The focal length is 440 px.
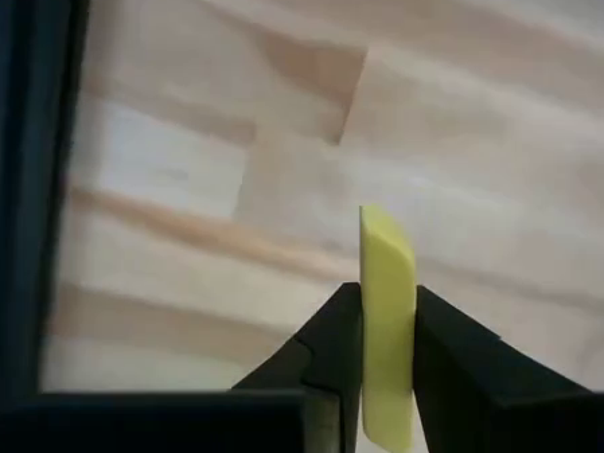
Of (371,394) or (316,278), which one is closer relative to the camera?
(371,394)

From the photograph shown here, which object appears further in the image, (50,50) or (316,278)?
(316,278)

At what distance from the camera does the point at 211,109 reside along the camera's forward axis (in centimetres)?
18.4

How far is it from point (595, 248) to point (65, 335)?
10.13 inches

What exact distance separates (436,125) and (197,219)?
113mm

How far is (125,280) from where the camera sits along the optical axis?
8.10 inches

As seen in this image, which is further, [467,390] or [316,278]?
[316,278]

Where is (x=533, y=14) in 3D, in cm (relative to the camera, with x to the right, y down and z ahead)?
(9.6, -8.8, 17.1)

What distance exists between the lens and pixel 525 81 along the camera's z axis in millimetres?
179

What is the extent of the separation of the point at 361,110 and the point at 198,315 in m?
0.12

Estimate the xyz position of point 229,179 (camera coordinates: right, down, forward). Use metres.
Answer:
(-0.031, -0.020, 0.192)

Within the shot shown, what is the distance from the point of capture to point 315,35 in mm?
175

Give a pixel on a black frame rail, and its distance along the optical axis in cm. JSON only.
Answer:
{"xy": [24, 182], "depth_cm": 18.3}

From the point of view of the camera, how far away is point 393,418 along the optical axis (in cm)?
10.0

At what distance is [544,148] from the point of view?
18.6cm

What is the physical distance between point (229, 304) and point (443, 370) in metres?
0.15

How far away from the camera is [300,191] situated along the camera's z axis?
0.634 ft

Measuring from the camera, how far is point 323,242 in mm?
200
